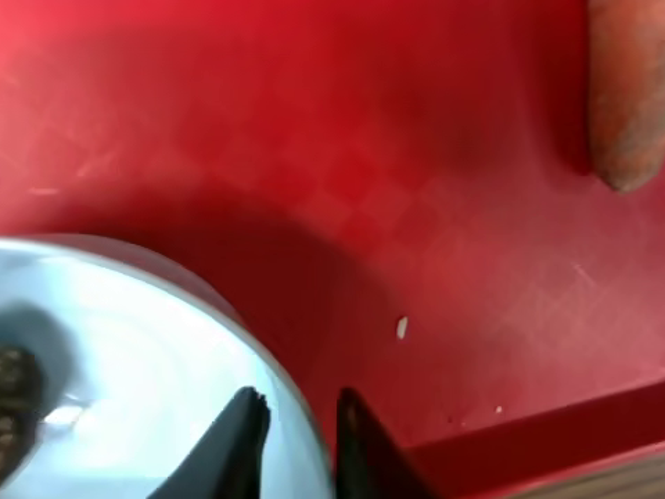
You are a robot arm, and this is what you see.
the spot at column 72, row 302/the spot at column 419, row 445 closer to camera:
The spot at column 72, row 302.
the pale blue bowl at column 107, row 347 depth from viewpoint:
0.114m.
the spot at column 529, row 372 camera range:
0.153m.
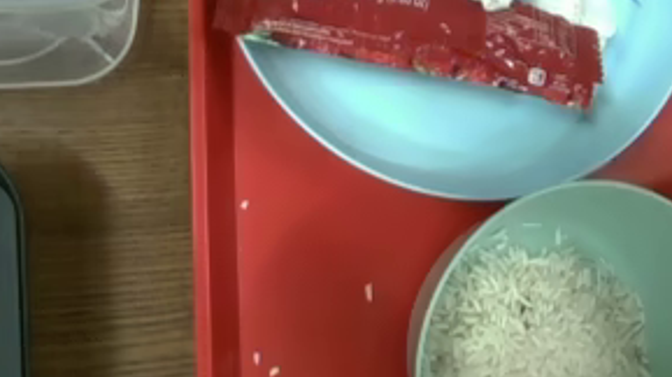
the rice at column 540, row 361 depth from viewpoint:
0.265m.
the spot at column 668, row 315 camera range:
0.273m.
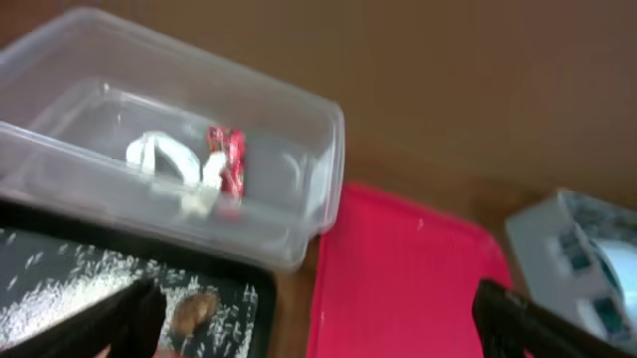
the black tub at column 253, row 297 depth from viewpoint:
0.331m.
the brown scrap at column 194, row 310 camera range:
0.288m.
